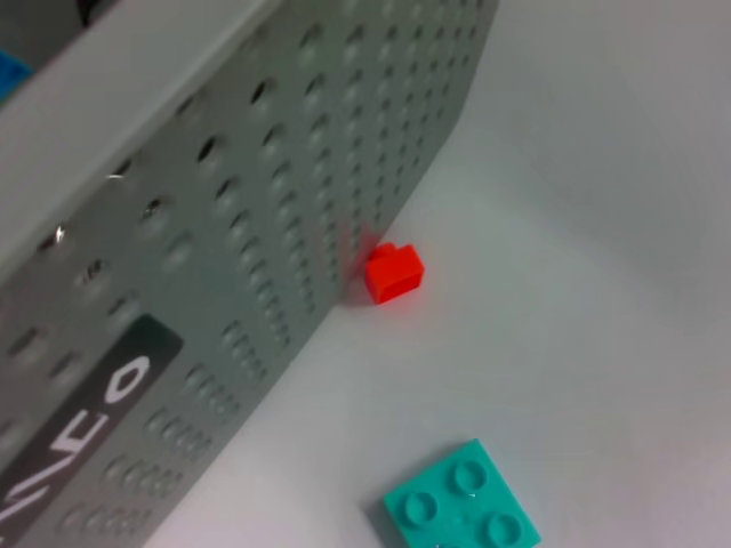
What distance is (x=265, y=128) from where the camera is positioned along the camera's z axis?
0.094m

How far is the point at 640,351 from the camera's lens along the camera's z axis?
20.8cm

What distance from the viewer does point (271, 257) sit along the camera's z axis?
5.03 inches

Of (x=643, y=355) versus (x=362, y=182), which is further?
(x=643, y=355)

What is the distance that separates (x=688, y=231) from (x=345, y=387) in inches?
4.66

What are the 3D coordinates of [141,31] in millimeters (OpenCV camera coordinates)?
(-21, -23, 67)

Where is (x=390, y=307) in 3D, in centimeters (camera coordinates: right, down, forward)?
(1.0, 0.9, 21.1)

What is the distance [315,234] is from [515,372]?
0.296 ft

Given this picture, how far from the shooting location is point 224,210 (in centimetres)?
9.8

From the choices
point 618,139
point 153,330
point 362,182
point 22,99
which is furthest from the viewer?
point 618,139

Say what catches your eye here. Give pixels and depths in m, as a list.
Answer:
- storage bin [230,230]: 0.104 m
- teal block [463,515]: 0.184 m
- small red block [395,272]: 0.200 m

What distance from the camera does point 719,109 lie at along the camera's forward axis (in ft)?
0.773

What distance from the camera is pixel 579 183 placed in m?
0.226

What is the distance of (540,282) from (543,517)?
6.8cm

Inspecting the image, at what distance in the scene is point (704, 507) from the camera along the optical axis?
194 mm

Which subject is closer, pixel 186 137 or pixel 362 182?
pixel 186 137

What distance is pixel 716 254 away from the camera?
0.717 feet
